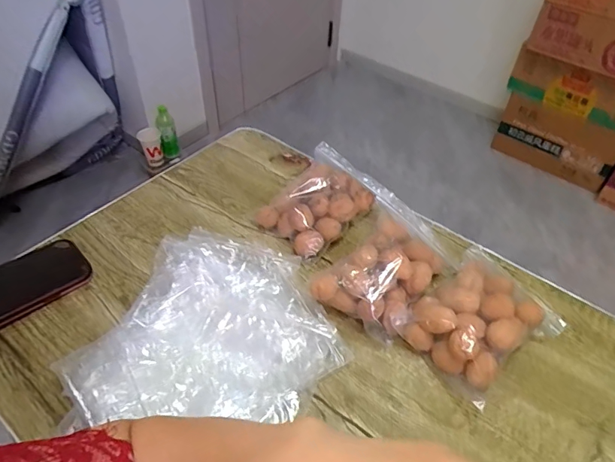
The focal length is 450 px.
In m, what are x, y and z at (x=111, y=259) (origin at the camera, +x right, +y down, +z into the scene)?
(-0.257, 0.037, 0.586)

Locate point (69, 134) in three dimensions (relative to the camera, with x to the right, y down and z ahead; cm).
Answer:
(-74.3, -30.2, 139.6)

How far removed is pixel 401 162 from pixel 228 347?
1.496m

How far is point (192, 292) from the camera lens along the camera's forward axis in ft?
1.745

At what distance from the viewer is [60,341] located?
0.502 meters

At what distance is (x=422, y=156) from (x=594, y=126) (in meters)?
0.647

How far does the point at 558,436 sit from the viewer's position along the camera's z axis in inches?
17.89

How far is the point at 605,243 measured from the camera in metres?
1.606

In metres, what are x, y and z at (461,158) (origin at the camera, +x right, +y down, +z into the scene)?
(0.667, -0.315, 1.940)

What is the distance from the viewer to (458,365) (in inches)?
19.03

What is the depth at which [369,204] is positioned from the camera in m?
0.659

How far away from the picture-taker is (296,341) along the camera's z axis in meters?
0.499

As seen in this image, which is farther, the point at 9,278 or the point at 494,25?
the point at 494,25

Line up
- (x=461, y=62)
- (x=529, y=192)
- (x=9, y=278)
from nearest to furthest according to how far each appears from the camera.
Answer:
(x=9, y=278) < (x=529, y=192) < (x=461, y=62)

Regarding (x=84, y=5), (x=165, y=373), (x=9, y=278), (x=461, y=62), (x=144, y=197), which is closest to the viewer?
(x=165, y=373)

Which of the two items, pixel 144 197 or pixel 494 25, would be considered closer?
pixel 144 197

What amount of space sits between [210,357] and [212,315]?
1.93 inches

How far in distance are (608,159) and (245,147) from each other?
4.766ft

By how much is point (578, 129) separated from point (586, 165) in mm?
139

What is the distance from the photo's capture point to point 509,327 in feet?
1.571

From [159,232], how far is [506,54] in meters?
1.796

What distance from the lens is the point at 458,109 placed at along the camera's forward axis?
6.580 feet

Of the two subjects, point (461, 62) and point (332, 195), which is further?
point (461, 62)
